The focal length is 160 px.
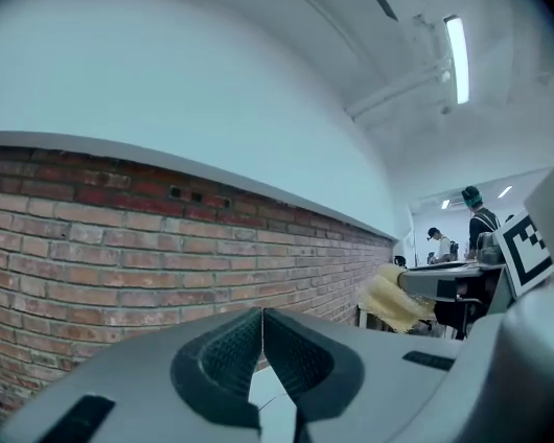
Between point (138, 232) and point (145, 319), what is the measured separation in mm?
265

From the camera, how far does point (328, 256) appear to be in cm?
100.6

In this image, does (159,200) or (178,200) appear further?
(178,200)

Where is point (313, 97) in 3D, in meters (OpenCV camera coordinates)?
(0.300, -0.971, 1.069)

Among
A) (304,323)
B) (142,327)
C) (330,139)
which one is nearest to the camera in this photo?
(304,323)

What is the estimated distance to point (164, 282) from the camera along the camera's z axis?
38.9 centimetres

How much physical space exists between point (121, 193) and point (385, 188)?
277.9cm

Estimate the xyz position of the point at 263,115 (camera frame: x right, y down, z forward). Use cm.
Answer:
(-4.9, -47.1, 63.0)

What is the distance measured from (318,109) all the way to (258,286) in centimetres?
127.6

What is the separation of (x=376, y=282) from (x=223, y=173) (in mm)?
482

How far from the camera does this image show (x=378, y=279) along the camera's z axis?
19.1cm

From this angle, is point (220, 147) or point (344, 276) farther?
point (344, 276)

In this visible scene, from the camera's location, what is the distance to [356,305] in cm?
121.1

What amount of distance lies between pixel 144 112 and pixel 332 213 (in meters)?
0.975

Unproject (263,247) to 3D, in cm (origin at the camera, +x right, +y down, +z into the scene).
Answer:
(-5.5, 11.0, 67.0)

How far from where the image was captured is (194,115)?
41.3 centimetres

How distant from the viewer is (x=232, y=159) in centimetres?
48.0

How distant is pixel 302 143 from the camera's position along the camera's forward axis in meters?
0.788

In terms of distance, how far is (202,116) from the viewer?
1.408 feet

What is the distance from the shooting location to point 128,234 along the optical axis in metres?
0.344

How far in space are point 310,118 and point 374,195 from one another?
1.138 m

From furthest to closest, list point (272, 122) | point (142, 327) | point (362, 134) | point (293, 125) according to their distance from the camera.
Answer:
point (362, 134) → point (293, 125) → point (272, 122) → point (142, 327)
